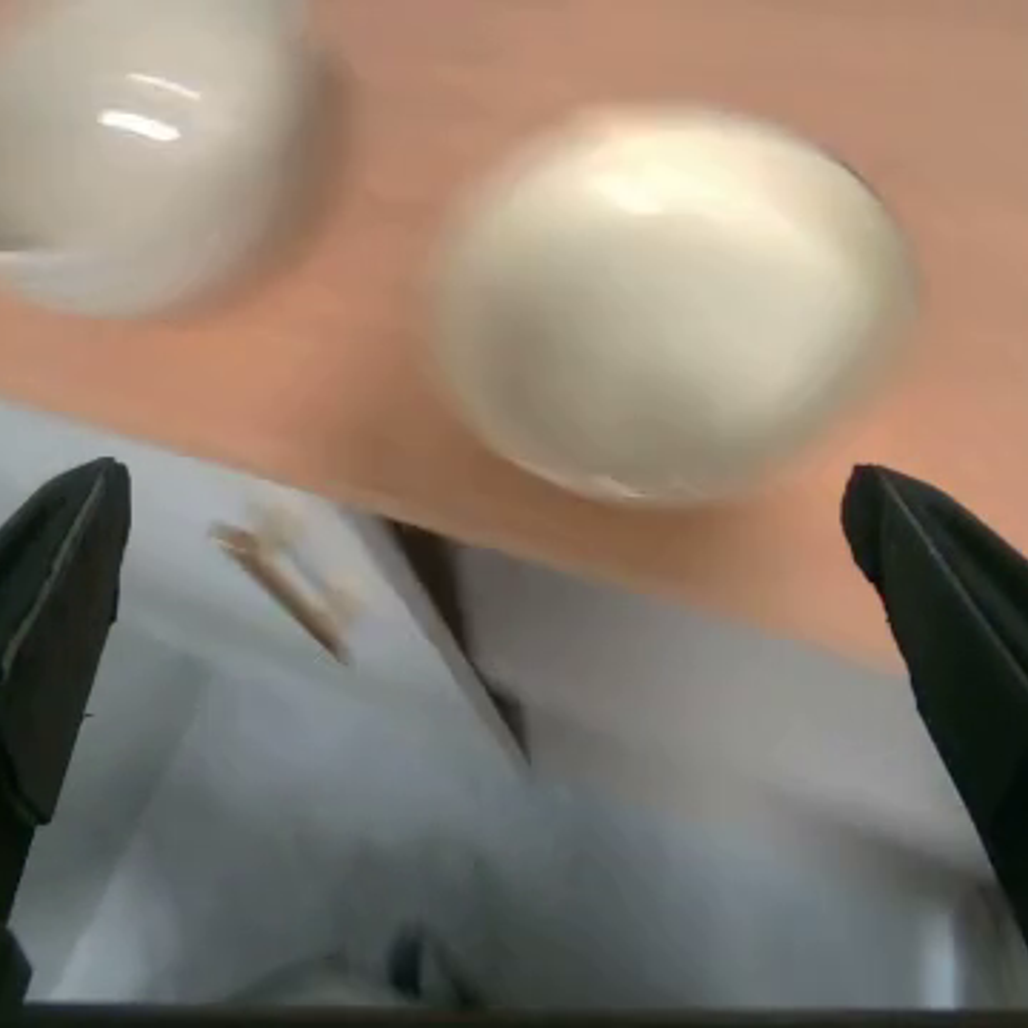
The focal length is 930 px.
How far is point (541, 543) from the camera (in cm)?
28.7
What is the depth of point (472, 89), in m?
0.375
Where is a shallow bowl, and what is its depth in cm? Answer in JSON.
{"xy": [675, 301], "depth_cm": 30.9}
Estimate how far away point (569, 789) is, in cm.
100.0
